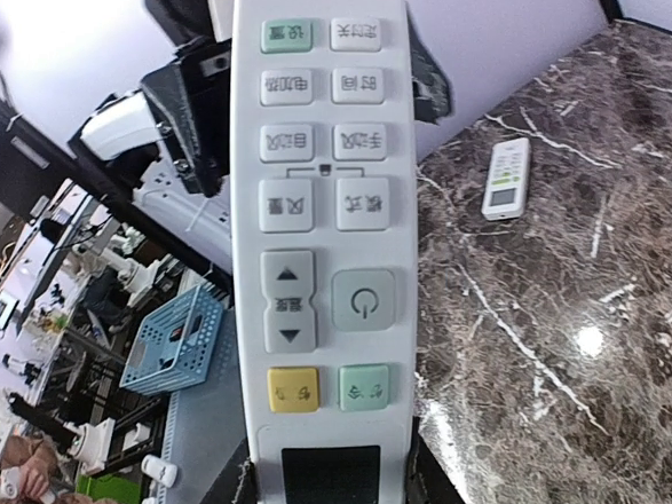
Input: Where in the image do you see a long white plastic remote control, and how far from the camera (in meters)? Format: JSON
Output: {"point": [323, 266], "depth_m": 0.08}
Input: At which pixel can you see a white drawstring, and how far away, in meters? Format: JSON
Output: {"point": null, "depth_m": null}
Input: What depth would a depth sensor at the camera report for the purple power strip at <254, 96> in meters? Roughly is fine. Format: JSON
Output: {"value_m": null}
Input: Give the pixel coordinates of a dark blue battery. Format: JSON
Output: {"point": null}
